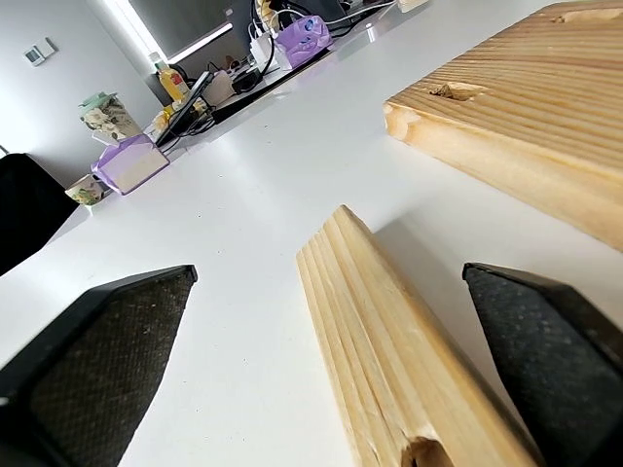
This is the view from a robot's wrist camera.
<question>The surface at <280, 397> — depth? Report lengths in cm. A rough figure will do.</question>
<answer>In this image, the depth of the surface at <280, 397> is roughly 13 centimeters.</answer>
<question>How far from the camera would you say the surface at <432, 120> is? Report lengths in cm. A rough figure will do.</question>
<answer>From the lens, the surface at <432, 120> is about 18 centimeters away.</answer>
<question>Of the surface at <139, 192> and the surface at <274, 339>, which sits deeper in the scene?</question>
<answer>Between the surface at <139, 192> and the surface at <274, 339>, the greater distance from the camera belongs to the surface at <139, 192>.</answer>
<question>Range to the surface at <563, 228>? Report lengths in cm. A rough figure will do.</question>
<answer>Looking through the camera, the surface at <563, 228> is about 12 centimeters away.</answer>
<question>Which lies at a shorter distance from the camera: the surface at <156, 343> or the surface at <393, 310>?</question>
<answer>Of the surface at <156, 343> and the surface at <393, 310>, the camera is closer to the surface at <156, 343>.</answer>
